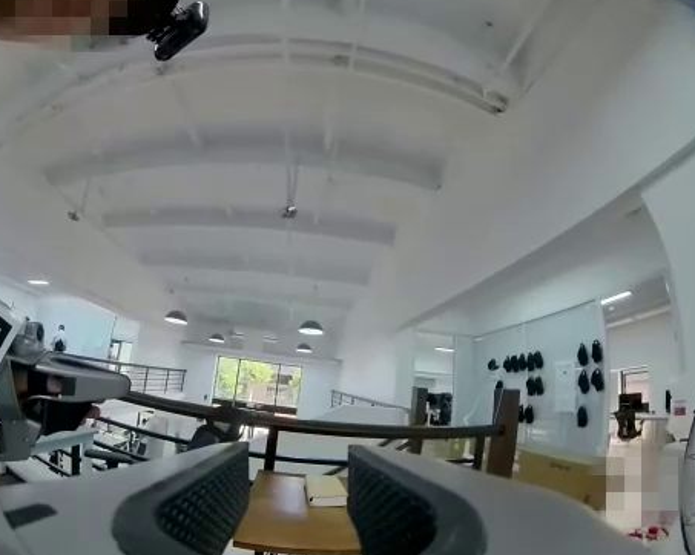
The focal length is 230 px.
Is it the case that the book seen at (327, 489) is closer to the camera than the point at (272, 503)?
no
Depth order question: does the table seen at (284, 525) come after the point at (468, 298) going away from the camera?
no
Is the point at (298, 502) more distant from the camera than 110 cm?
no
